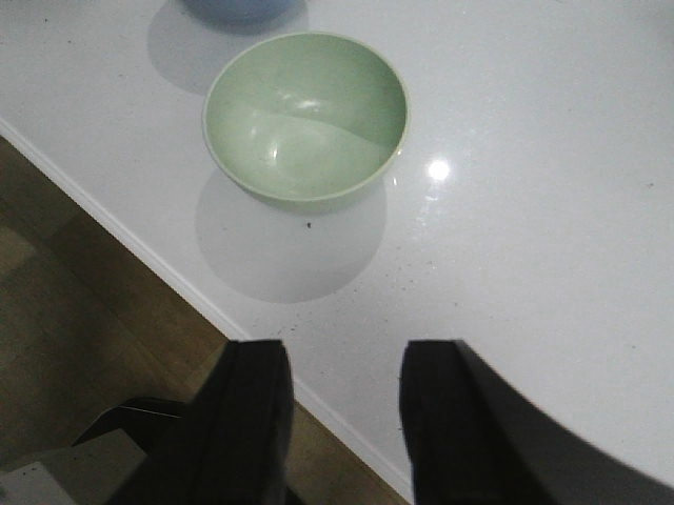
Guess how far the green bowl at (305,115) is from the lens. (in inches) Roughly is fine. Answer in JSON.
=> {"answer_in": 16}
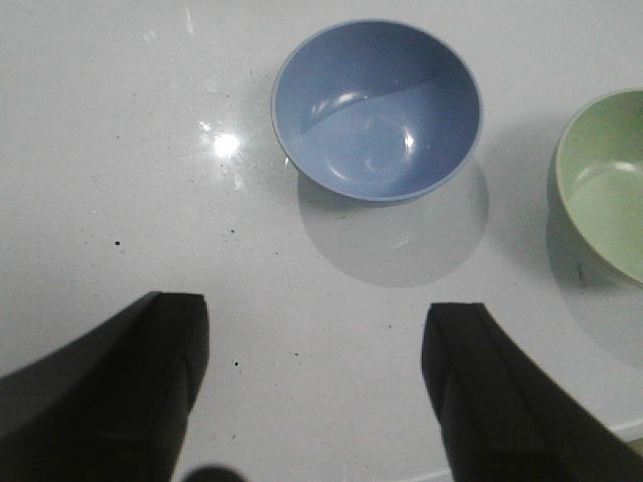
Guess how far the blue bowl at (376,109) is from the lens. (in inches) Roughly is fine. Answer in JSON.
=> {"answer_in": 15}
